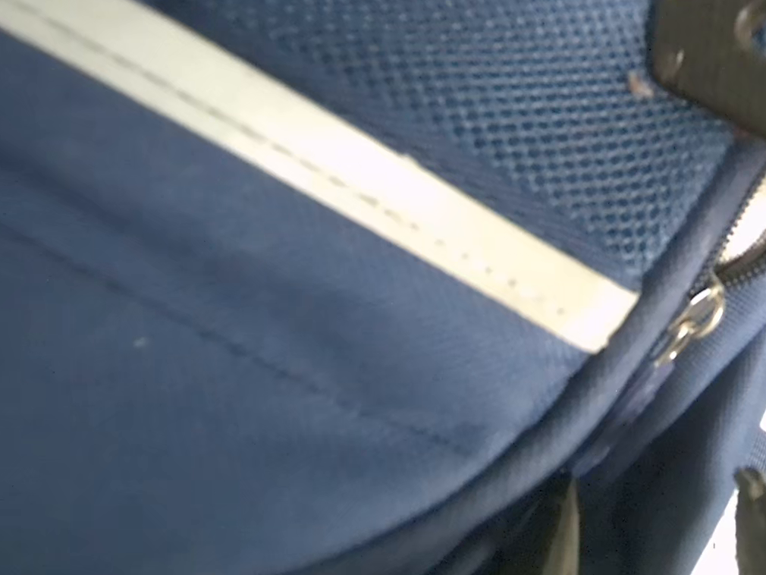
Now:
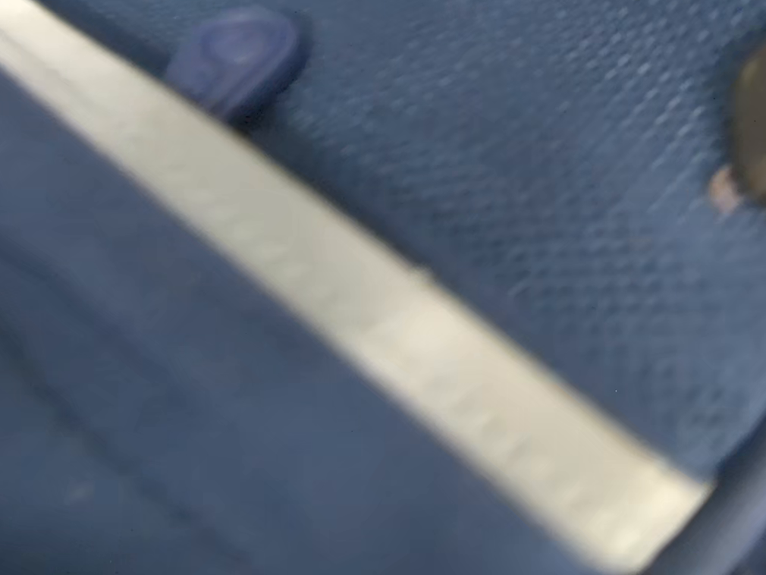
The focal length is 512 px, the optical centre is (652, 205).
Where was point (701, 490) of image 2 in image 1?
moved
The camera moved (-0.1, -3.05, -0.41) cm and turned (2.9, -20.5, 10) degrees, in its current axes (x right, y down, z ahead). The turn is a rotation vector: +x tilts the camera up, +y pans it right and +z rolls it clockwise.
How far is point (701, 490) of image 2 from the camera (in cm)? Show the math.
Match in image 1: it moved, so can't triangulate
Depth ≈ 4.8 cm
